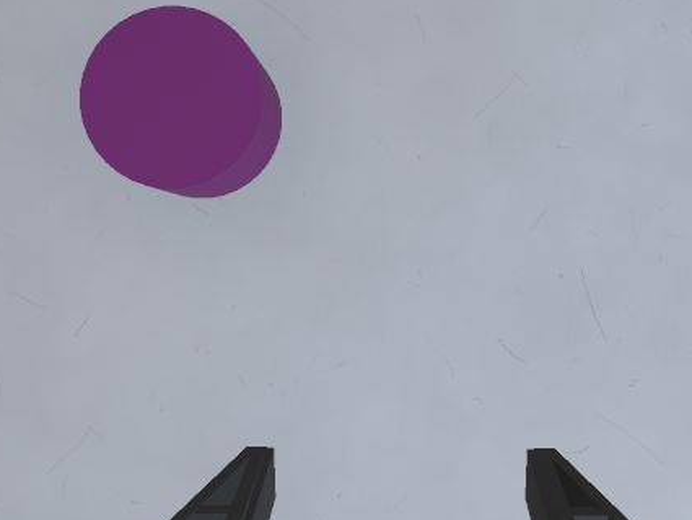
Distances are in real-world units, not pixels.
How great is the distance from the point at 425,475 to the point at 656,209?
0.121 metres

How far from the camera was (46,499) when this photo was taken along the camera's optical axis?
306mm

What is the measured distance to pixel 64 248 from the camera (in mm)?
306

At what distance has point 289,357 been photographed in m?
0.301

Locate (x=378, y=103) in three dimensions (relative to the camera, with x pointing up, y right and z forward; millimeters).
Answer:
(54, 11, 299)

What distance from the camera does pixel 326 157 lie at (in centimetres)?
30.0

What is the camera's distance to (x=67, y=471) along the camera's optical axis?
306 mm

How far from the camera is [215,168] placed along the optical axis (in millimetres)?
260

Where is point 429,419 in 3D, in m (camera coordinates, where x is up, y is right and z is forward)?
(-0.055, 0.029, 0.298)

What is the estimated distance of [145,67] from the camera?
10.30 inches

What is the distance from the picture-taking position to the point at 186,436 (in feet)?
0.994

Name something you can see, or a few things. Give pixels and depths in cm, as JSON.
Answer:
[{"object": "cylinder", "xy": [179, 103], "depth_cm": 26.1}]
